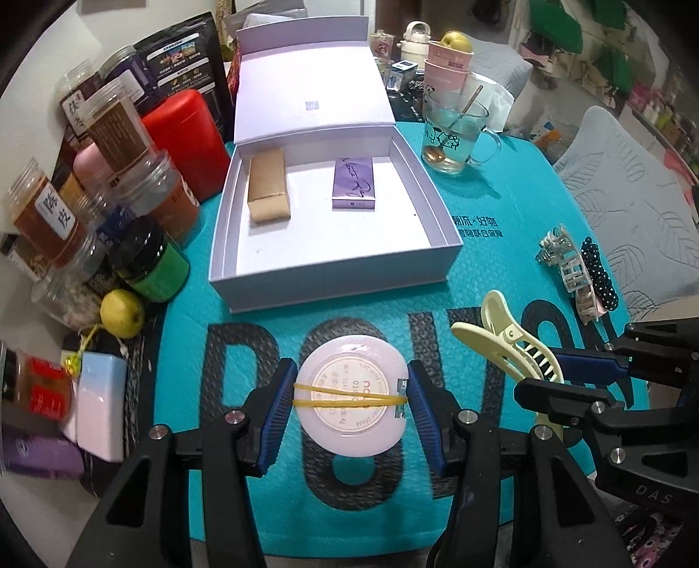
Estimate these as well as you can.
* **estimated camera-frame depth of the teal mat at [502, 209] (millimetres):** 316
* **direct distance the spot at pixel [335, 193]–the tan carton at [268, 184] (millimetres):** 79
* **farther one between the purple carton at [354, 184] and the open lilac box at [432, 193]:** purple carton
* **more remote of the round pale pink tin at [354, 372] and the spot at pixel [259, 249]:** spot at pixel [259, 249]
